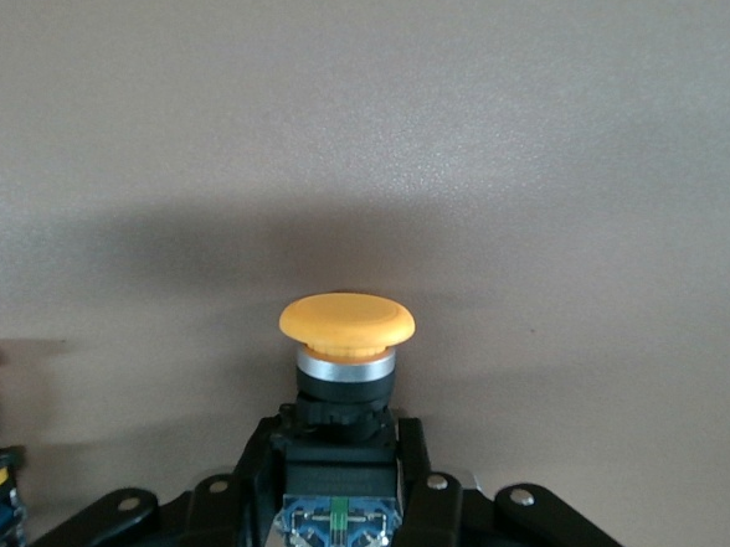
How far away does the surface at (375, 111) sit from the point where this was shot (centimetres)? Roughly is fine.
15
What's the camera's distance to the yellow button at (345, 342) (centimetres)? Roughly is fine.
14
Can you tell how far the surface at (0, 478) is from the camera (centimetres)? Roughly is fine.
16
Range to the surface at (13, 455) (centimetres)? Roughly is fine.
17
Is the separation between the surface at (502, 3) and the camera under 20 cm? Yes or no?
Yes.
